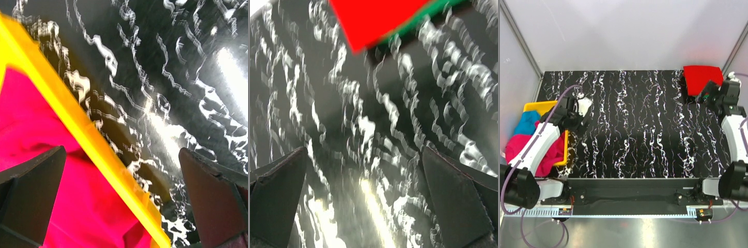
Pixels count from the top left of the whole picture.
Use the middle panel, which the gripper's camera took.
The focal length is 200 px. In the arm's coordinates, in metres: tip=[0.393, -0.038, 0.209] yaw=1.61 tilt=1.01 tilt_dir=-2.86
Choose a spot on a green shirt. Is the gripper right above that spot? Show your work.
Green shirt: pixel (410, 26)
Going straight down, the gripper lands at: (408, 148)
Error right in the picture ≈ 0.012 m
Error up in the picture ≈ 0.199 m
Picture right, in the arm's axes = (cos(yaw), sin(yaw)) = (cos(1.61), sin(1.61)) = (-0.039, 0.999)
Picture up, in the arm's axes = (-sin(yaw), cos(yaw)) = (-0.999, -0.039)
Move = error right * picture right + error up * picture up = 0.012 * (-0.039, 0.999) + 0.199 * (-0.999, -0.039) = (-0.199, 0.004) m
Goal = tip + move = (0.393, -0.038) + (-0.199, 0.004) = (0.194, -0.034) m
Distance to move = sqrt((-0.199)^2 + 0.004^2) = 0.199 m
Lined up (within 0.02 m)? 0.199 >= 0.02, so no
